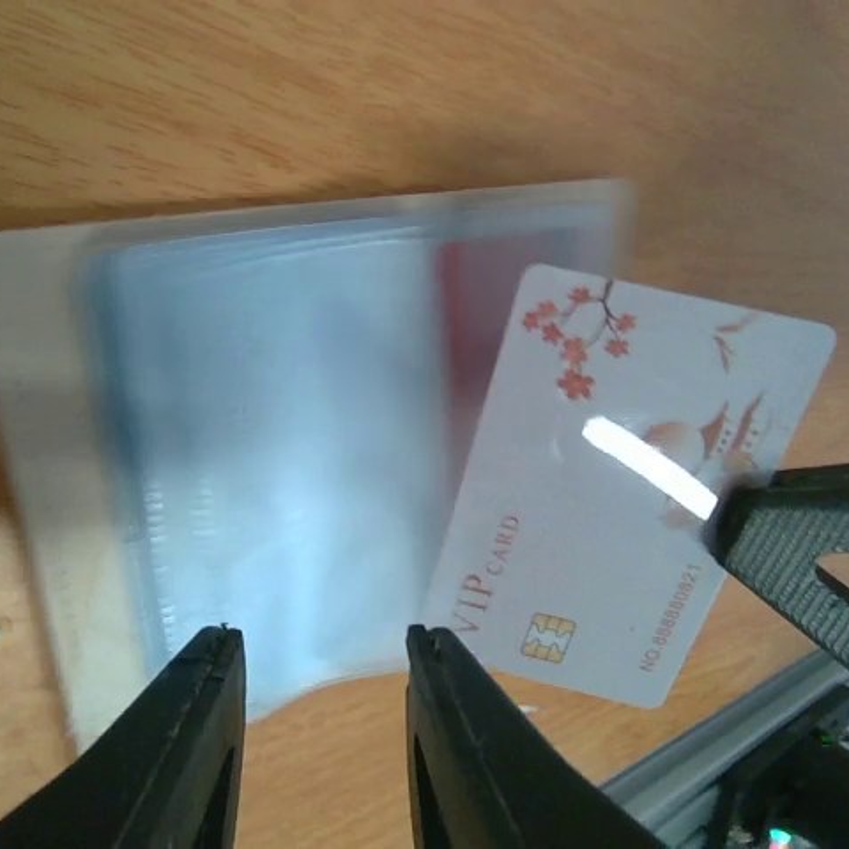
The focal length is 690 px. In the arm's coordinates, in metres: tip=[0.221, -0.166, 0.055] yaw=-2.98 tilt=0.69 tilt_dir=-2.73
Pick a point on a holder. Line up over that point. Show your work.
Holder: pixel (276, 480)
Spot straight below the gripper: (187, 553)
Gap right in the picture ~ 0.018 m
Gap up in the picture ~ 0.010 m
Picture right, in the arm's axes = (cos(yaw), sin(yaw)) = (cos(-2.98), sin(-2.98)) = (-0.987, -0.161)
Picture up, in the arm's axes = (-sin(yaw), cos(yaw)) = (0.161, -0.987)
Move = gap right * picture right + gap up * picture up = 0.018 * (-0.987, -0.161) + 0.010 * (0.161, -0.987) = (-0.016, -0.013) m
Goal = tip + move = (0.221, -0.166) + (-0.016, -0.013) = (0.205, -0.179) m
Distance to move = sqrt((-0.016)**2 + (-0.013)**2) = 0.021 m
Lined up already (within 0.02 m)? 0.021 >= 0.02, so no
